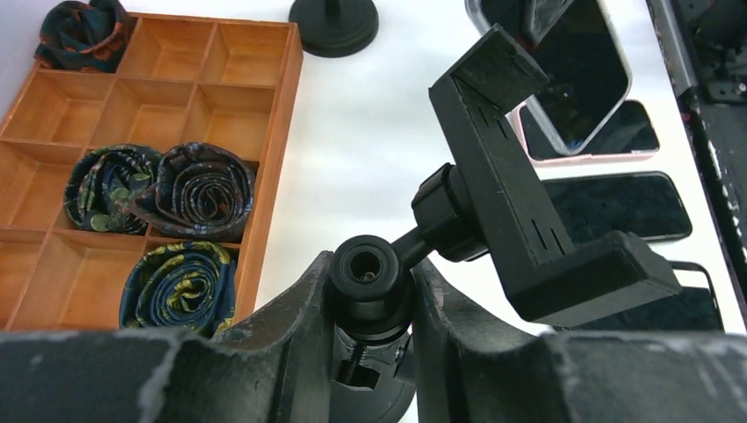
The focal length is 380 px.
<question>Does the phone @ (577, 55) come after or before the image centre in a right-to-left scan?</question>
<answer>Before</answer>
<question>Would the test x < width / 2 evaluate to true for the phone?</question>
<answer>No</answer>
